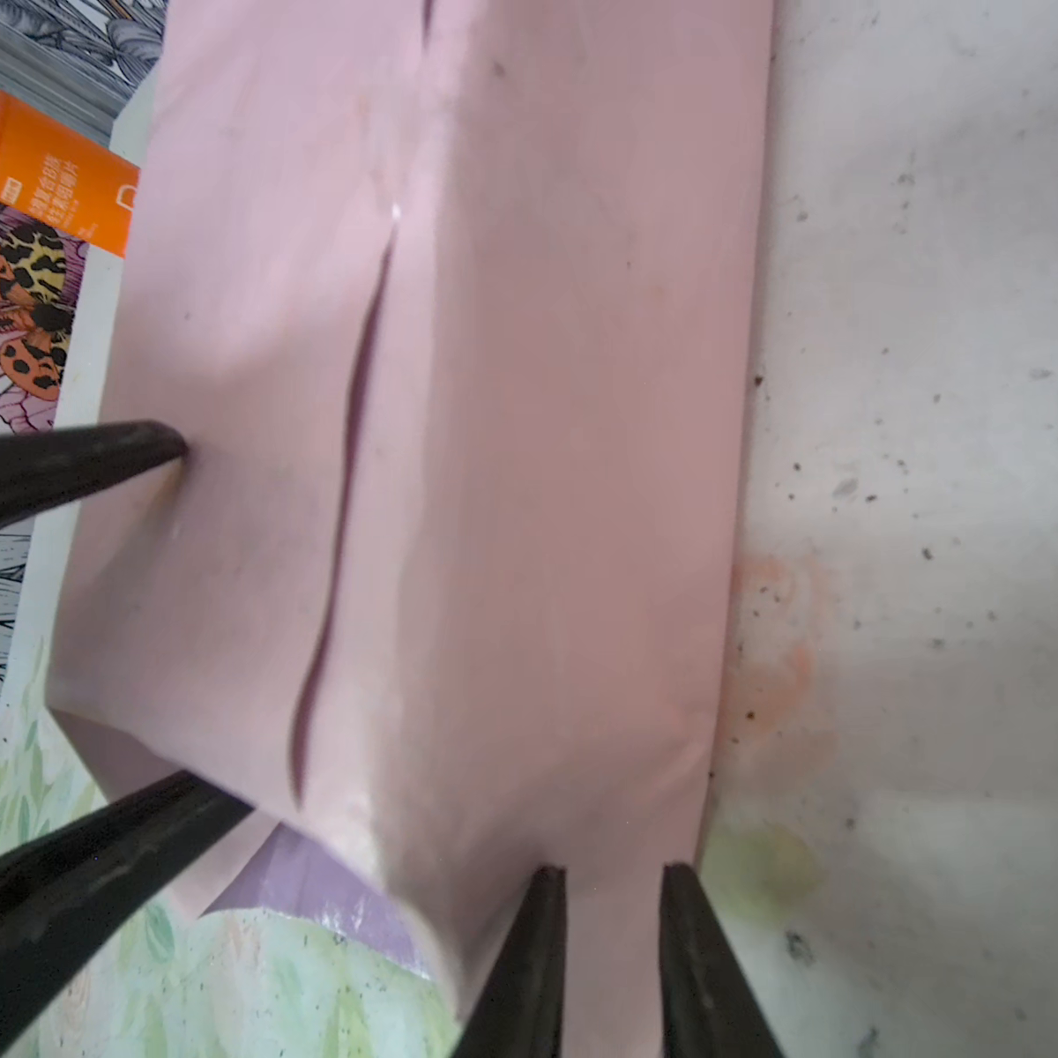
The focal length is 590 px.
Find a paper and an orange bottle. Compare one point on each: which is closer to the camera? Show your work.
Paper: at (459, 196), depth: about 7.0 cm
Orange bottle: at (18, 156), depth: about 32.2 cm
Depths: 7.0 < 32.2
Answer: paper
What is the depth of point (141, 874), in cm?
9.3
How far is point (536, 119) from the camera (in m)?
0.078
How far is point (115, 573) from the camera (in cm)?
11.8
